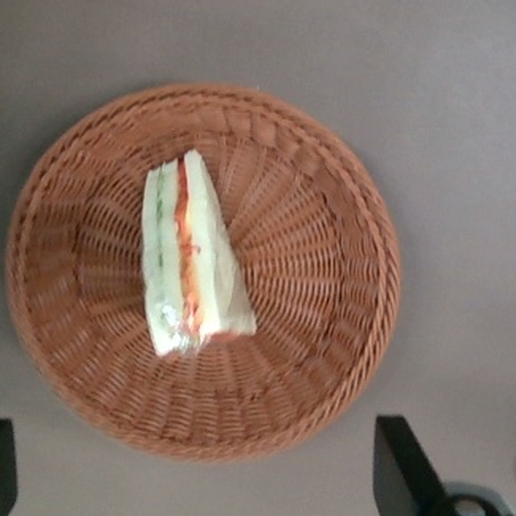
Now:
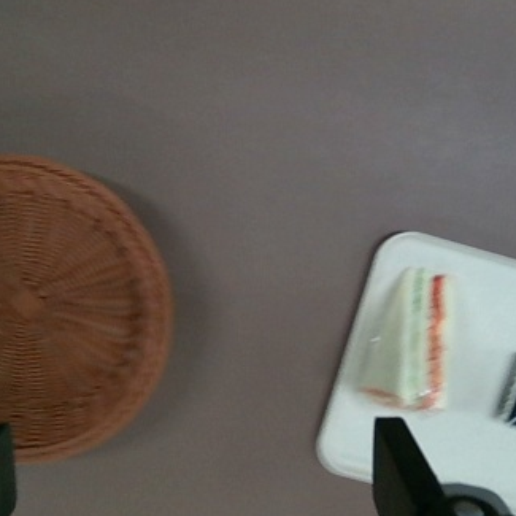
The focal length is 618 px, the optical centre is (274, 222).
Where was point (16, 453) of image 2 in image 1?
[183, 448]
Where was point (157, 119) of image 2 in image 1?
[396, 58]
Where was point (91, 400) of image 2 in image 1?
[273, 395]
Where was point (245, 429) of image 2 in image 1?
[441, 444]
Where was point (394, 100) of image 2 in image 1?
out of view
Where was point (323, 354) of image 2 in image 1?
out of view
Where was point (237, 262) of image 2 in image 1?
[466, 247]
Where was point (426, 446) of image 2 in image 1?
out of view
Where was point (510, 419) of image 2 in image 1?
out of view
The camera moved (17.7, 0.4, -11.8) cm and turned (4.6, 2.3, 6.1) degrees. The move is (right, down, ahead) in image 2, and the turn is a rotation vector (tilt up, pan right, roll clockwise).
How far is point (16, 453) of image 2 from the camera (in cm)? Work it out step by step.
In image 1: (183, 448)
Lens distortion: small
Corrected for the turn = (183, 448) rotated by (-4.6, -2.3, -6.1) degrees = (182, 518)
Parallax in x = 182 - 16 = 166 px
Pixels from centre = 182 - 274 = -92 px
Depth = (focal length * move right - pixels from centre * move ahead) / parallax = (618 * 17.7 - (-92) * (-11.8)) / 166 = (10938.6 - 1085.6) / 166 = 9853 / 166 = 59.4 cm
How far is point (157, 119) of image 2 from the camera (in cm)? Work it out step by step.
In image 1: (396, 58)
Lens distortion: small
Corrected for the turn = (396, 58) rotated by (-4.6, -2.3, -6.1) degrees = (353, 101)
Parallax in x = 353 - 157 = 196 px
Pixels from centre = 353 - 274 = 79 px
Depth = (focal length * move right - pixels from centre * move ahead) / parallax = (618 * 17.7 - 79 * (-11.8)) / 196 = (10938.6 - (-932.2)) / 196 = 11870.8 / 196 = 60.6 cm
